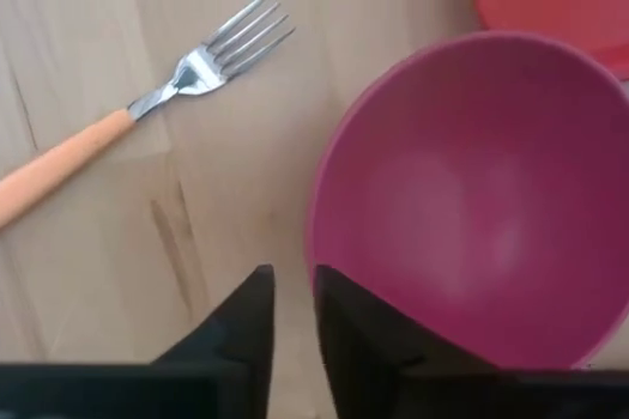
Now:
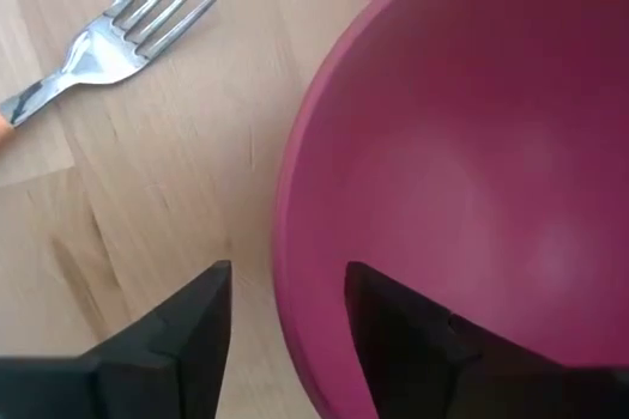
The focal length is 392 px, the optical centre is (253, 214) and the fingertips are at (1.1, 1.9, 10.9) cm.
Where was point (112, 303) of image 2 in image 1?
[187, 248]
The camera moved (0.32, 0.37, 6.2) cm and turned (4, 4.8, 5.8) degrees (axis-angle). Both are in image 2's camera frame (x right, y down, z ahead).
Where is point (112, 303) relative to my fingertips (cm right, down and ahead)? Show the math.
Same point in image 1: (187, 248)
Lens distortion: small
Without the rotation = (187, 248) rotated by (-4, -4.8, -5.8) degrees = (157, 285)
Disparity in x = 157 - 112 = 45 px
Pixels from centre = 157 - 253 = -96 px
Depth = (focal length * move right - pixels from centre * move ahead) / disparity = (392 * 0.32 - (-96) * 6.2) / 45 = (125.44 - (-595.2)) / 45 = 720.64 / 45 = 16.0 cm
Right of the camera = (x - centre x) * depth / focal length = (112 - 253) * 16.0 / 392 = -5.8 cm
Down from the camera = (y - centre y) * depth / focal length = (303 - 214) * 16.0 / 392 = 3.6 cm
Offset = (right, down, depth) - fingertips = (-5.8, 3.6, 16.0) - (1.1, 1.9, 10.9) = (-6.9, 1.7, 5.1) cm
Between the fingers? no
